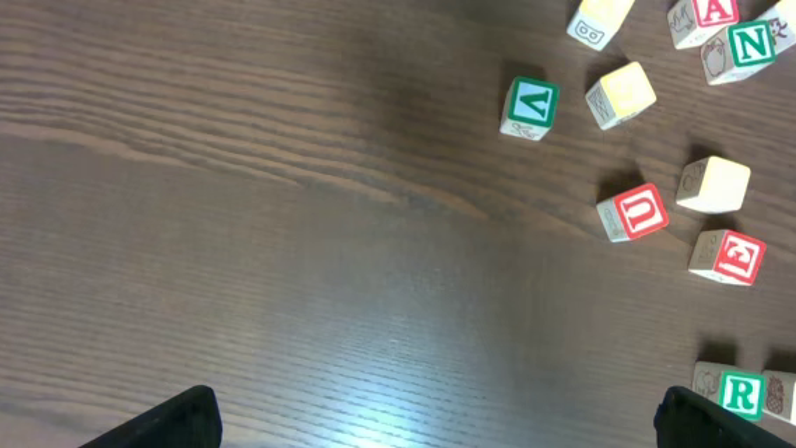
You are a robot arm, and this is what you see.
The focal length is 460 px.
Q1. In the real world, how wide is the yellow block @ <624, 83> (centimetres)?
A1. The physical width of the yellow block @ <624, 83> comes out to 3.0 cm.

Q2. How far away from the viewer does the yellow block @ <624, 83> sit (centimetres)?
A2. The distance from the camera to the yellow block @ <624, 83> is 29.9 cm.

